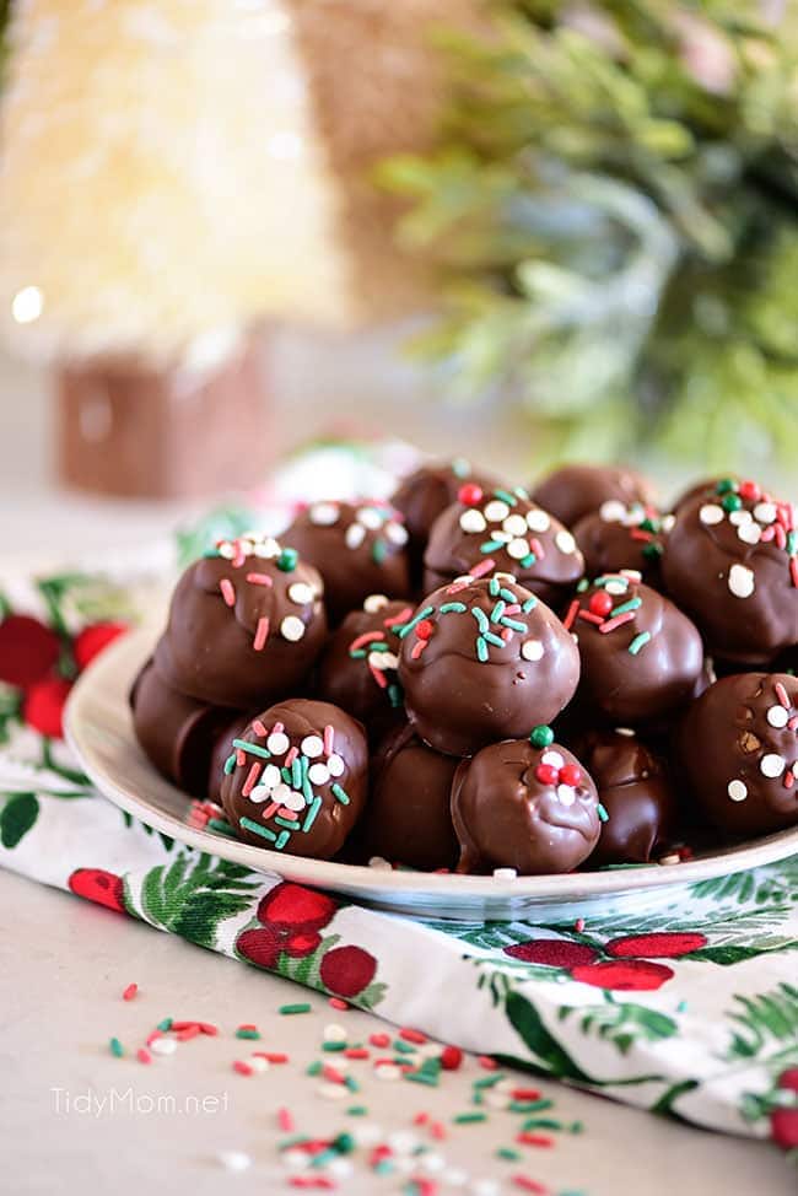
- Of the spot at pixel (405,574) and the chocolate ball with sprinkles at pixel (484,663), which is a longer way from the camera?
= spot at pixel (405,574)
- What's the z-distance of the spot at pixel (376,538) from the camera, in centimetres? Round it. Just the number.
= 42
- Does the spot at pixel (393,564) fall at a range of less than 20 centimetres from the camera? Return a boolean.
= false
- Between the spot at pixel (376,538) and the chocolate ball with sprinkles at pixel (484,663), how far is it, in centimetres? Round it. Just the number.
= 7
